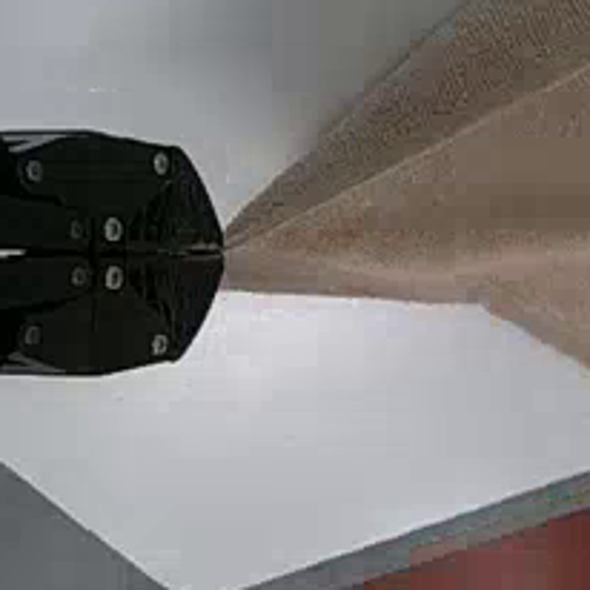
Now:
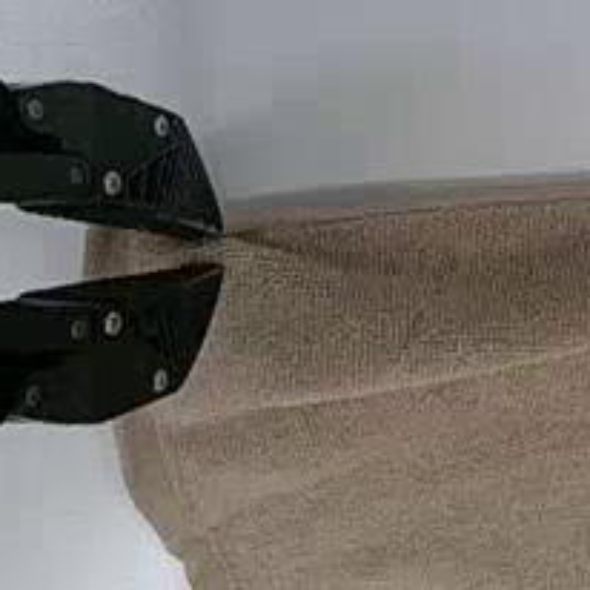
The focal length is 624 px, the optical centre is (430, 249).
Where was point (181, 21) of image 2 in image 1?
out of view
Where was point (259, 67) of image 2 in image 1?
out of view
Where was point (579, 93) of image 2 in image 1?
out of view
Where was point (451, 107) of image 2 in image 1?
out of view
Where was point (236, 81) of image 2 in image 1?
out of view
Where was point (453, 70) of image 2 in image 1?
out of view
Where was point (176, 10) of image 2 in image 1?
out of view
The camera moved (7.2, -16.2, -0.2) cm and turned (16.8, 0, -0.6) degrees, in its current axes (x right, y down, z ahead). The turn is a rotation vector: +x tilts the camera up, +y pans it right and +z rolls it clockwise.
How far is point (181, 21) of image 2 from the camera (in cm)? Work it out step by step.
In image 1: out of view, so can't triangulate
Depth ≈ 19.1 cm
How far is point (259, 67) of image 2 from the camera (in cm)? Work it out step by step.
In image 1: out of view, so can't triangulate
Depth ≈ 19.8 cm
